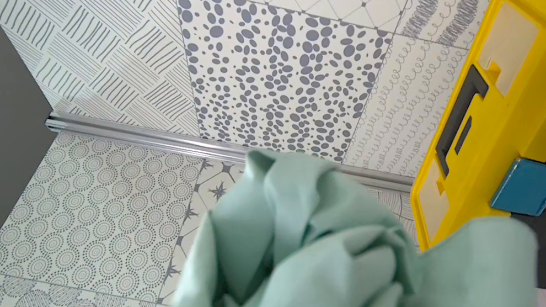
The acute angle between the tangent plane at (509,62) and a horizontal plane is 1°.
